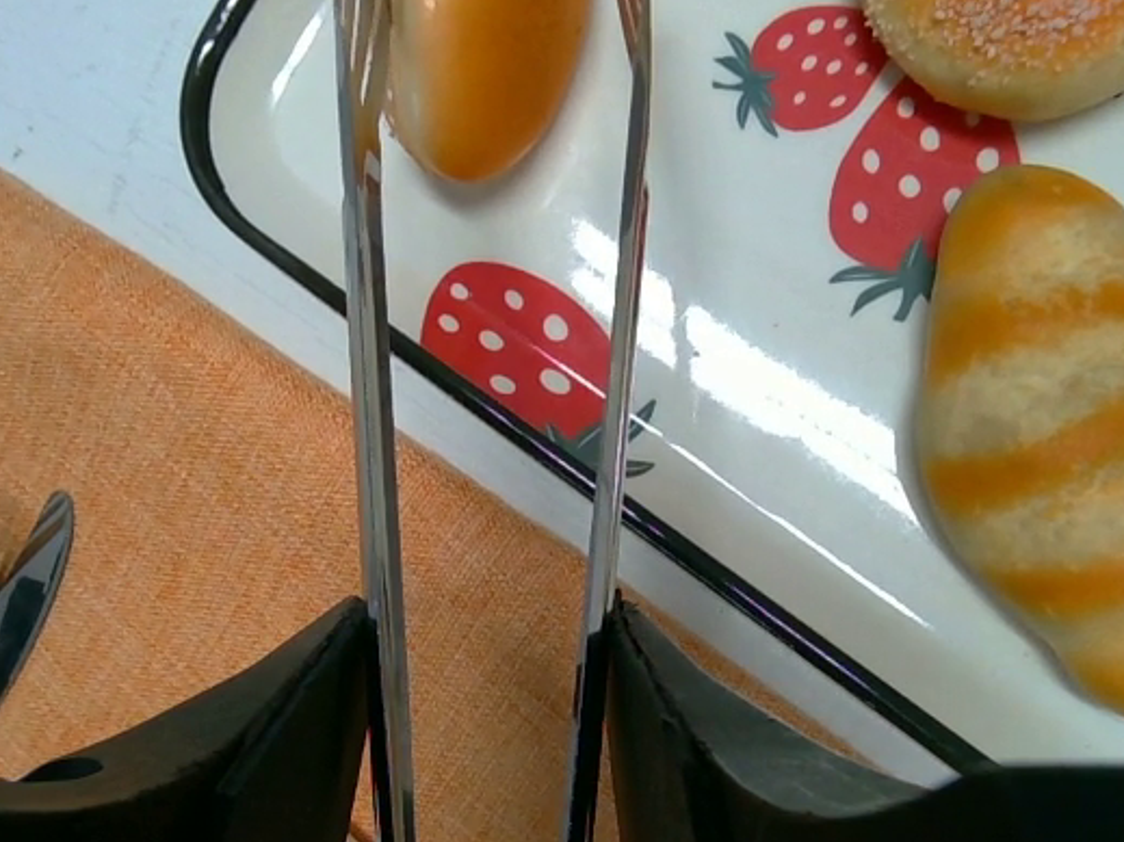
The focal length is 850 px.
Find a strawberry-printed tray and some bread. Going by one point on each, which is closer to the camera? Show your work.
Strawberry-printed tray: pixel (811, 176), depth: about 22.2 cm
Bread: pixel (1066, 425), depth: about 17.8 cm
Compare the depths: 17.8 < 22.2
Closer: bread
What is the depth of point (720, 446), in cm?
23.1
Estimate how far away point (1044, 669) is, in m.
0.213
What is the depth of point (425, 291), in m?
0.248
